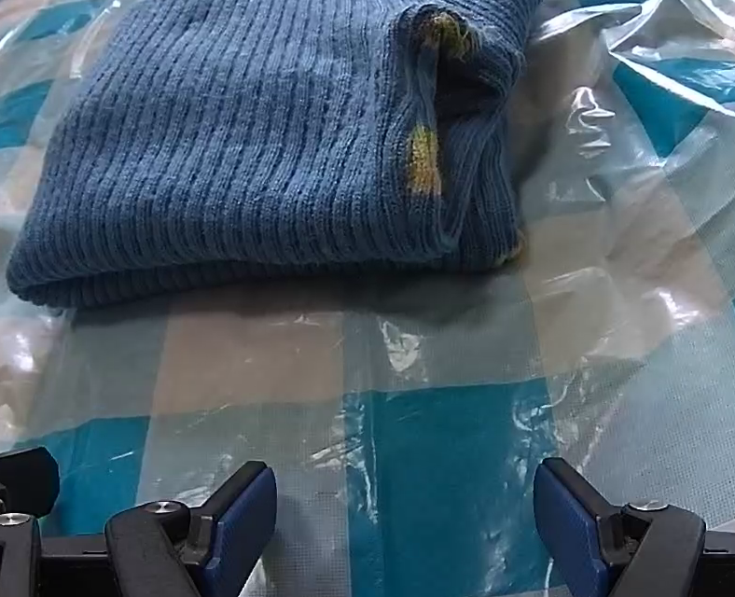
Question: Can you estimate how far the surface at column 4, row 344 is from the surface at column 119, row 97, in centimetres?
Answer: 10.0 centimetres

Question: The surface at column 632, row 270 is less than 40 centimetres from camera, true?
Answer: Yes

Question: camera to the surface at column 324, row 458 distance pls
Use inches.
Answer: 6.9 inches

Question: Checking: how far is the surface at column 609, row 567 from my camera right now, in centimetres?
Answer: 8.5 centimetres

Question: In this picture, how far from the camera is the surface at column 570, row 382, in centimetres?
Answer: 17.7 centimetres

